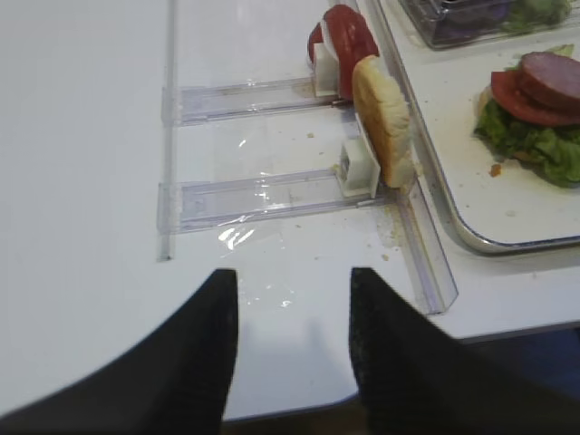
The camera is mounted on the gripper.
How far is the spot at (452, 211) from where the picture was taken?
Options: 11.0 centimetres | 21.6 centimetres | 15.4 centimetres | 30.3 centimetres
30.3 centimetres
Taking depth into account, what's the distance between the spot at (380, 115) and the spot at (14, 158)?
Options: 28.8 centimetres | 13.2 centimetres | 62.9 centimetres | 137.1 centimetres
28.8 centimetres
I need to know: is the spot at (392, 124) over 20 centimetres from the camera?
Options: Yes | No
Yes
